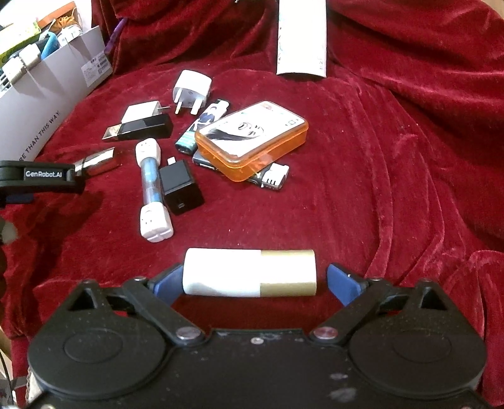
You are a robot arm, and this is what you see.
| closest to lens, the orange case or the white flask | the orange case |
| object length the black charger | 3.8 cm |
